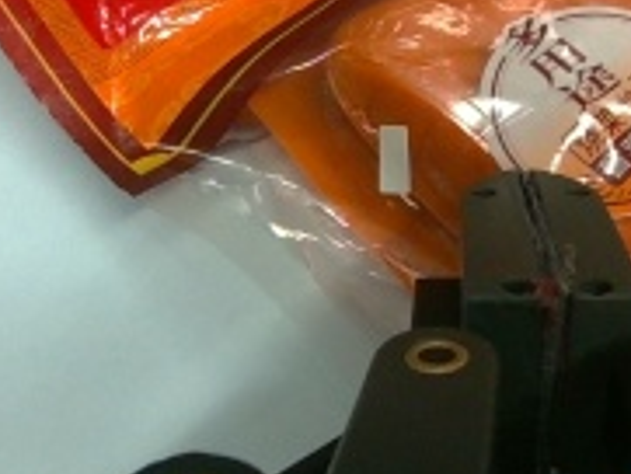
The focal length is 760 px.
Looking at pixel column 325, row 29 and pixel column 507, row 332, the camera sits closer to pixel column 507, row 332.
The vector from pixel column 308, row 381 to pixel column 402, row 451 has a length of 2.1 in.
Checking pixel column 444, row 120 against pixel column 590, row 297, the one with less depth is pixel column 590, row 297.
